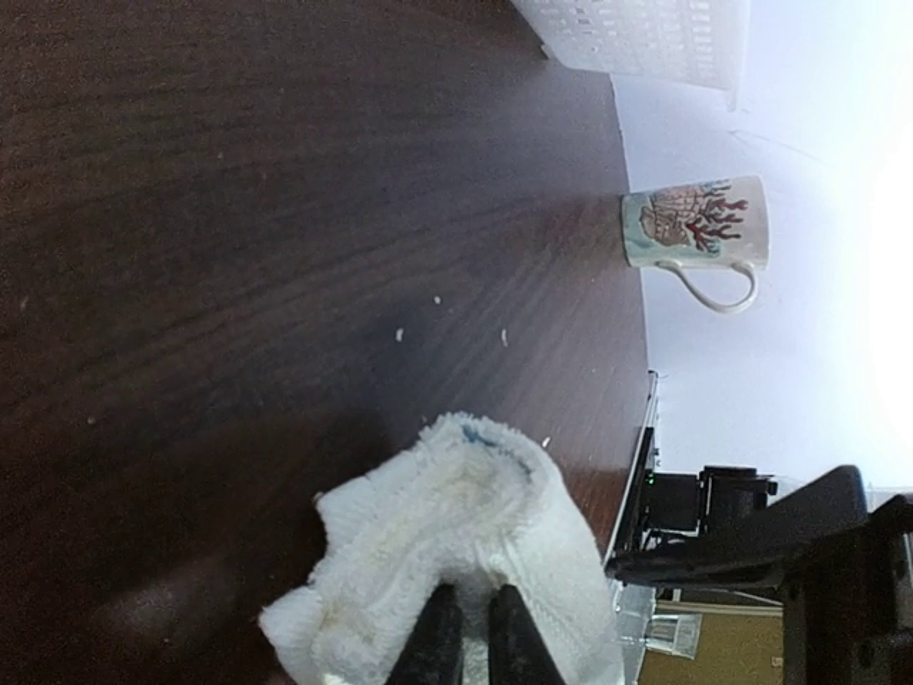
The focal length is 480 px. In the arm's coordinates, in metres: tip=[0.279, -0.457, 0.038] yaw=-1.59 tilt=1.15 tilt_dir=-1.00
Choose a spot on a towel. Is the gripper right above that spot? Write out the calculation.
Towel: at (474, 513)
Spot straight below the gripper: (473, 605)
Gap right in the image ≈ -0.001 m
Gap up in the image ≈ 0.022 m
Image right, in the arm's axes = (cos(yaw), sin(yaw)) = (cos(-1.59), sin(-1.59)) = (-0.019, -1.000)
Image up, in the arm's axes = (-sin(yaw), cos(yaw)) = (1.000, -0.019)
Move = gap right × image right + gap up × image up = -0.001 × (-0.019, -1.000) + 0.022 × (1.000, -0.019) = (0.022, 0.001) m
Target = tip + move = (0.279, -0.457) + (0.022, 0.001) = (0.301, -0.456) m
Distance to move = √(0.022² + 0.001²) = 0.022 m
Lined up (within 0.02 m)? 0.022 ≥ 0.02, so no
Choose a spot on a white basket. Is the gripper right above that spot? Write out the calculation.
White basket: at (689, 42)
Spot straight below the gripper: (473, 605)
Gap right in the image ≈ 0.102 m
Gap up in the image ≈ 0.209 m
Image right, in the arm's axes = (cos(yaw), sin(yaw)) = (cos(-1.59), sin(-1.59)) = (-0.019, -1.000)
Image up, in the arm's axes = (-sin(yaw), cos(yaw)) = (1.000, -0.019)
Move = gap right × image right + gap up × image up = 0.102 × (-0.019, -1.000) + 0.209 × (1.000, -0.019) = (0.207, -0.106) m
Target = tip + move = (0.279, -0.457) + (0.207, -0.106) = (0.486, -0.563) m
Distance to move = √(0.207² + (-0.106)²) = 0.233 m
Lined up (within 0.02 m)? 0.233 ≥ 0.02, so no
